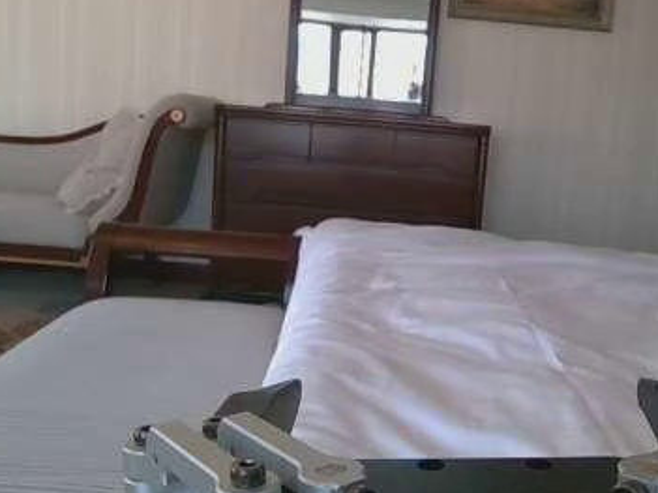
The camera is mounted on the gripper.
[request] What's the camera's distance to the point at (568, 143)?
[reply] 3523 mm
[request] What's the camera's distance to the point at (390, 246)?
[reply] 1426 mm
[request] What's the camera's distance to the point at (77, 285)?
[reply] 3326 mm
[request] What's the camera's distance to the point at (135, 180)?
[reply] 2935 mm
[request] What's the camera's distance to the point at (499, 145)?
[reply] 3547 mm
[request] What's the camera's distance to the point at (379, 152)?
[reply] 3116 mm
